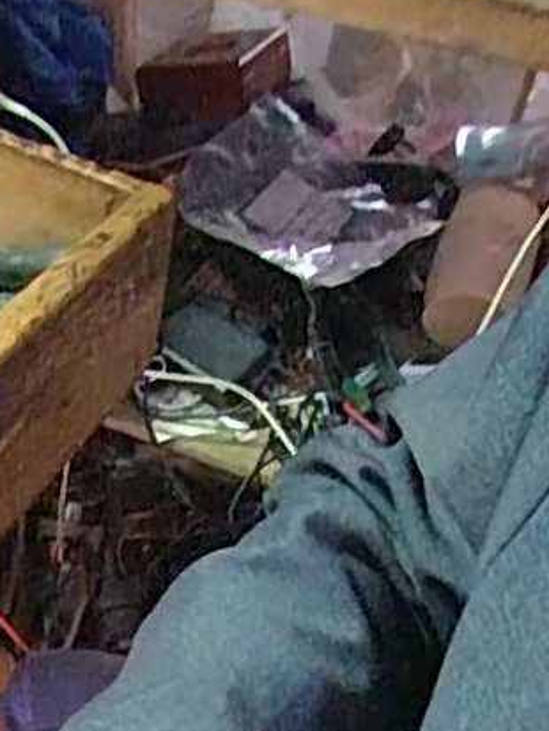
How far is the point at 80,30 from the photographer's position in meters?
1.064

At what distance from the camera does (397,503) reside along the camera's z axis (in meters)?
0.371

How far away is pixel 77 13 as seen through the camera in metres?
1.043

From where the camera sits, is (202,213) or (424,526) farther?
(202,213)

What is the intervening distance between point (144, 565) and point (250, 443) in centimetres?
25.9

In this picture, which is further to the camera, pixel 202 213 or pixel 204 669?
pixel 202 213

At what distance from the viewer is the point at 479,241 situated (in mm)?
909

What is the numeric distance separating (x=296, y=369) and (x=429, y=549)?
543 millimetres

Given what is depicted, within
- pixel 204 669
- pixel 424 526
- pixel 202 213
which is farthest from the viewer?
pixel 202 213

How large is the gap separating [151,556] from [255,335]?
0.288m

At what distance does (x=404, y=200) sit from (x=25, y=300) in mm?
562

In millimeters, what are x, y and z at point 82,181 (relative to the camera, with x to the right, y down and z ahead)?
(-106, -100, 579)

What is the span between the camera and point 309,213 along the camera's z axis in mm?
945

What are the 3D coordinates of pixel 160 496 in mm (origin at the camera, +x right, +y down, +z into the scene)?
(-118, 135, 1062)

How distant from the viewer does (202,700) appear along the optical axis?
287mm

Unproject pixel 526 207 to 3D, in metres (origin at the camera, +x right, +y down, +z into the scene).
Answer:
(0.205, -0.127, 0.921)

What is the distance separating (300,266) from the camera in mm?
899

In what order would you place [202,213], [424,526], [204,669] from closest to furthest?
[204,669]
[424,526]
[202,213]

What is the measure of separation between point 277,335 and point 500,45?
36.6 cm

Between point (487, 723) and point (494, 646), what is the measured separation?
2.4 cm

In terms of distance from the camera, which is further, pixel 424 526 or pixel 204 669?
pixel 424 526

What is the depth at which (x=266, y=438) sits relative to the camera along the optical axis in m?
0.863

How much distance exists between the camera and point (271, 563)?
35.2 centimetres
